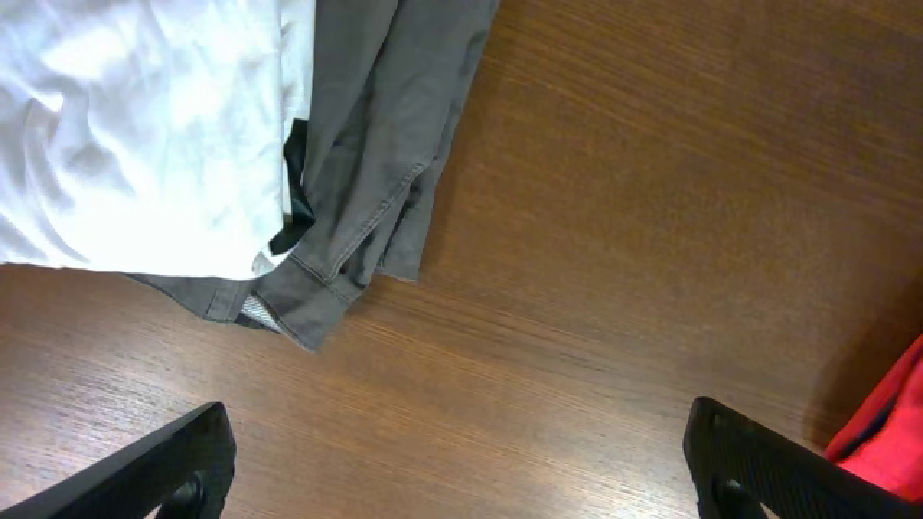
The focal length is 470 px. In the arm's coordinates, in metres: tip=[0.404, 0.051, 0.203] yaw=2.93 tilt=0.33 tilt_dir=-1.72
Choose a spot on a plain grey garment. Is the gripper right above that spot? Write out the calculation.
Plain grey garment: pixel (374, 159)
Going straight down, the gripper lands at: (468, 270)
Offset right in the picture ≈ -0.050 m
Offset up in the picture ≈ 0.067 m
Picture right, in the arm's axes = (cos(yaw), sin(yaw)) = (cos(2.93), sin(2.93)) = (-0.978, 0.210)
Picture up, in the arm's axes = (-sin(yaw), cos(yaw)) = (-0.210, -0.978)
Move = offset right × picture right + offset up × picture up = -0.050 × (-0.978, 0.210) + 0.067 × (-0.210, -0.978) = (0.035, -0.076) m
Goal = tip + move = (0.404, 0.051) + (0.035, -0.076) = (0.439, -0.025) m
Length of the move = √(0.035² + (-0.076)²) = 0.084 m
Lined up (within 0.02 m)? 0.084 ≥ 0.02, so no
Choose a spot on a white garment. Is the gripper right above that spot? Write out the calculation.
White garment: pixel (144, 130)
Going straight down, the gripper lands at: (468, 270)
Offset right in the picture ≈ -0.143 m
Offset up in the picture ≈ 0.075 m
Picture right, in the arm's axes = (cos(yaw), sin(yaw)) = (cos(2.93), sin(2.93)) = (-0.978, 0.210)
Picture up, in the arm's axes = (-sin(yaw), cos(yaw)) = (-0.210, -0.978)
Move = offset right × picture right + offset up × picture up = -0.143 × (-0.978, 0.210) + 0.075 × (-0.210, -0.978) = (0.124, -0.103) m
Goal = tip + move = (0.404, 0.051) + (0.124, -0.103) = (0.528, -0.052) m
Length of the move = √(0.124² + (-0.103)²) = 0.161 m
Lined up (within 0.02 m)? 0.161 ≥ 0.02, so no
